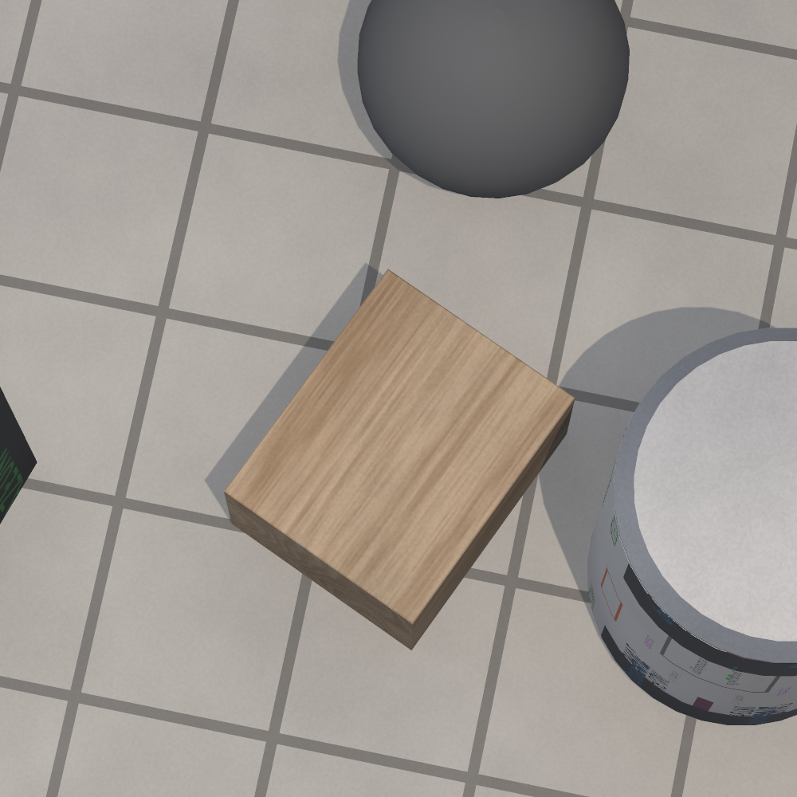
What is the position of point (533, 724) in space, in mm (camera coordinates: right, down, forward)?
(33, 80, 828)

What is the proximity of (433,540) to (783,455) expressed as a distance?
0.334ft

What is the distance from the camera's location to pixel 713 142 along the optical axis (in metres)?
0.861

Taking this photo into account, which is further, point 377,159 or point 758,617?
point 377,159

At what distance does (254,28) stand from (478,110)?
0.299 feet

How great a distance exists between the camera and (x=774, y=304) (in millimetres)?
852

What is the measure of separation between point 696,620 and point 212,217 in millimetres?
196

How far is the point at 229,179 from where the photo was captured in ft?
2.818

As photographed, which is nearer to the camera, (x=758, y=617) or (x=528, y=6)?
(x=758, y=617)

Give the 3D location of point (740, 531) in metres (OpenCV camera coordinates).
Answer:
(0.073, 0.028, 0.727)

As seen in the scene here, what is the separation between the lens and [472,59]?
0.798 metres

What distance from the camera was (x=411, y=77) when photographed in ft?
2.641

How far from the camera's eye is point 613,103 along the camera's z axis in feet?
2.685

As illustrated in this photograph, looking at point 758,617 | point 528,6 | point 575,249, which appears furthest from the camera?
point 575,249

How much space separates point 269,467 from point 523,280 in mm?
93

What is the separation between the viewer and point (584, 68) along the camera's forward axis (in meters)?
0.805

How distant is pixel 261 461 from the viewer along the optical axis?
2.626 ft
